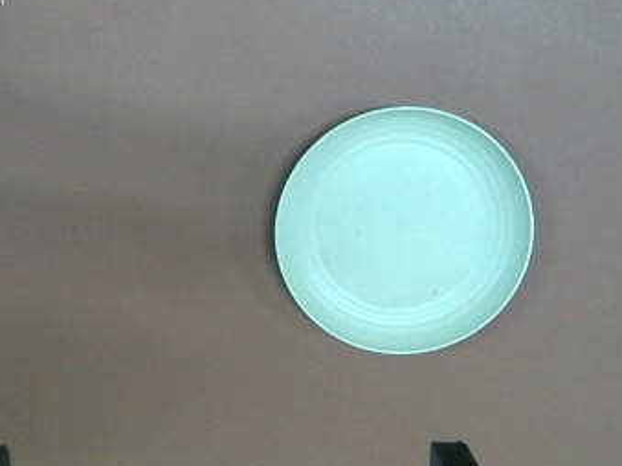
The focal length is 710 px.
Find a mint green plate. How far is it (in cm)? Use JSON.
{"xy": [404, 213], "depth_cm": 62.8}
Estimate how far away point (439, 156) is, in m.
0.616
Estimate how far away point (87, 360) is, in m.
0.688
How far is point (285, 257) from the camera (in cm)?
63.1
